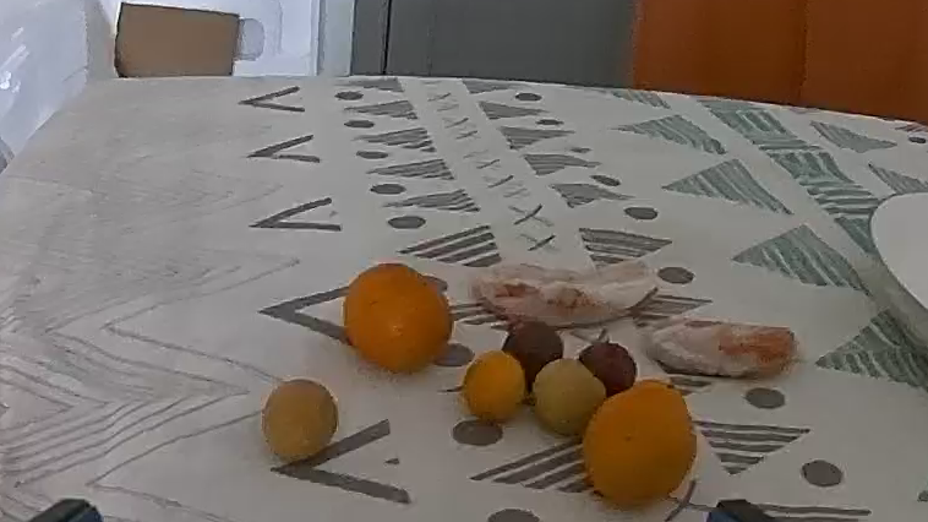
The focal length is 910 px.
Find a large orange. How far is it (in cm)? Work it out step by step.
Location: (393, 310)
Endpoints: (351, 284), (440, 355)
Size in pixels = sqrt((440 - 351)^2 + (355 - 284)^2) = 114 px
Actual size: about 4.2 cm
Depth = focal length * actual size / size in pixels = 910 * 4.2 / 114 = 33.5 cm
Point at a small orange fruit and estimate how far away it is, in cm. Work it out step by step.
Location: (638, 449)
Endpoints: (586, 471), (689, 420)
Size in pixels = sqrt((689 - 586)^2 + (471 - 420)^2) = 115 px
Actual size: about 3.8 cm
Depth = focal length * actual size / size in pixels = 910 * 3.8 / 115 = 30.1 cm
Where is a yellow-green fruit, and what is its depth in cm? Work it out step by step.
Location: (298, 422)
Endpoints: (299, 379), (299, 460)
Size in pixels = 460 - 379 = 81 px
Actual size: about 2.7 cm
Depth = focal length * actual size / size in pixels = 910 * 2.7 / 81 = 30.3 cm
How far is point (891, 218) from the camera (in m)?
0.434
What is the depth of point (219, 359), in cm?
33.9
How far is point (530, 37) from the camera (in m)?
1.818
